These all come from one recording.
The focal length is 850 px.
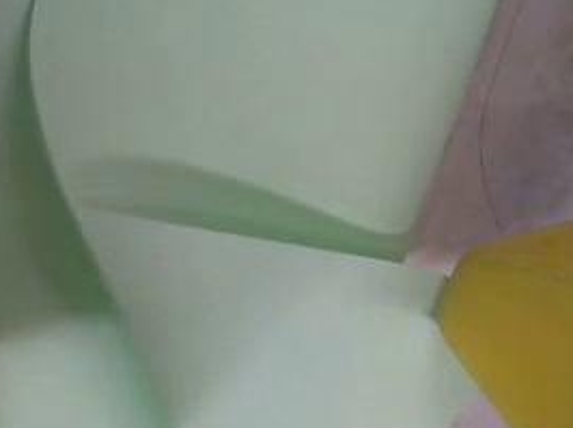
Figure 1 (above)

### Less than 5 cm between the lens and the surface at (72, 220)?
No.

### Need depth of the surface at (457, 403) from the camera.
20.7 cm, roughly.

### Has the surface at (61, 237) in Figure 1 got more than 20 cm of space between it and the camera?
No.

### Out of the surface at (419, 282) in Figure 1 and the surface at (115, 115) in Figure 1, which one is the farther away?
The surface at (419, 282) in Figure 1 lies farther out.

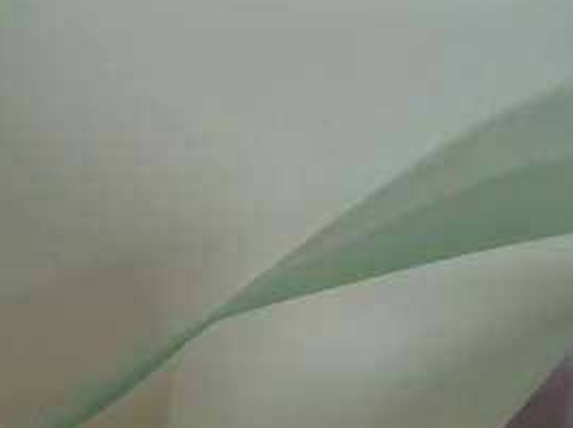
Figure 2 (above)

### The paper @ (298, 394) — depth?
10.1 cm or so.

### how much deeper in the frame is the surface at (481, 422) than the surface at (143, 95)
My estimate is 4.9 cm.

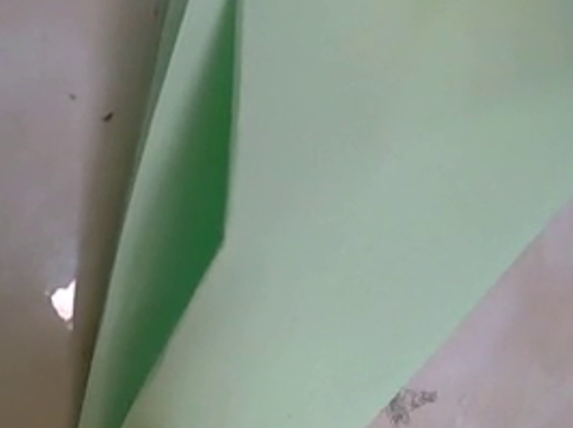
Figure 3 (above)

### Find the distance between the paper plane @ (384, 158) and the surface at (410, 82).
0.9 cm or so.

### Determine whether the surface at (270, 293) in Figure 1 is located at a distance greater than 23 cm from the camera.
No.

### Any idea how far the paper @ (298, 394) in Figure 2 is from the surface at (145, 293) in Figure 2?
They're about 2.7 cm apart.

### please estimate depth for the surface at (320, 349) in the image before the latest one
Maybe 10.0 cm.

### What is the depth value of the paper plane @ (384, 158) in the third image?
It's roughly 10.5 cm from the lens.

